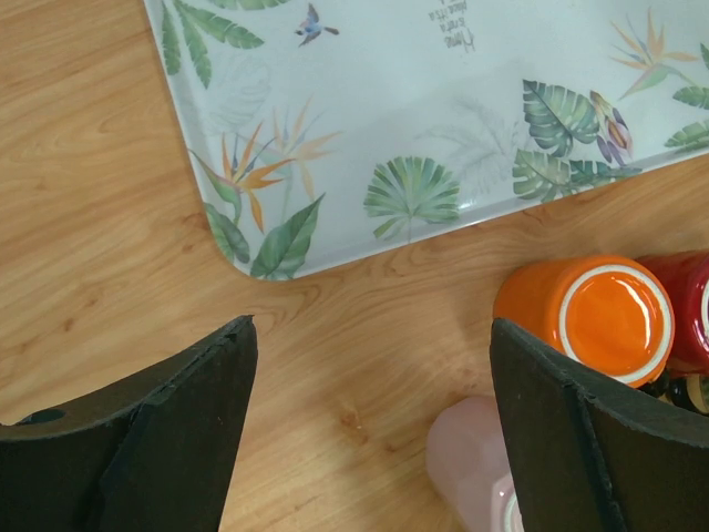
**Would packing the orange mug at column 595, row 316 away shrink the tally of items left of the gripper in the camera's view?**
no

**After swapping the orange mug at column 595, row 316 with the pink mug at column 469, row 454, is the orange mug at column 595, row 316 on the left or right side of the pink mug at column 469, row 454, as seen by the camera?**
left

**If someone blew on the pink mug at column 469, row 454 from the side facing away from the middle of the photo, which way would it drift in the image, left or right?**
left

**In pixel coordinates where y counts downward from the top row, which of the orange mug at column 595, row 316 or the pink mug at column 469, row 454 has the larger y value?**
the pink mug

